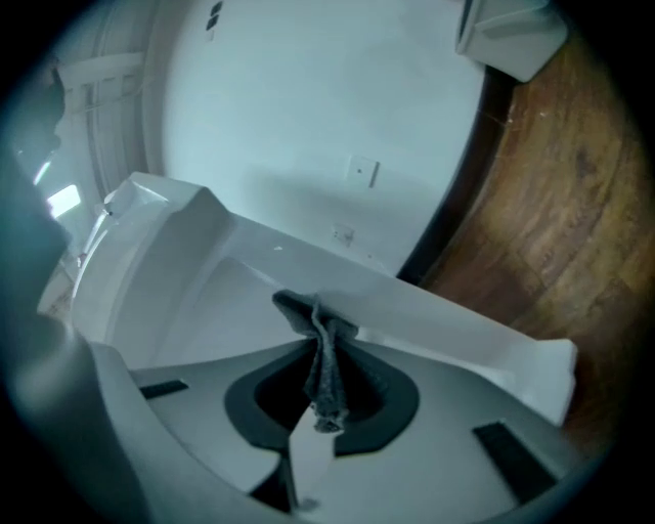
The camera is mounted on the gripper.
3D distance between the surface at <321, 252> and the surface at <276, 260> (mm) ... 37
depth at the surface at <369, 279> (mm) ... 108
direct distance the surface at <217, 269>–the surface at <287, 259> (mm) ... 70
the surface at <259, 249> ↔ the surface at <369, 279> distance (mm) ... 93
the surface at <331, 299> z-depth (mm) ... 116
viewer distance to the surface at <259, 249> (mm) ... 125
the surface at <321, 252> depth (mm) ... 121
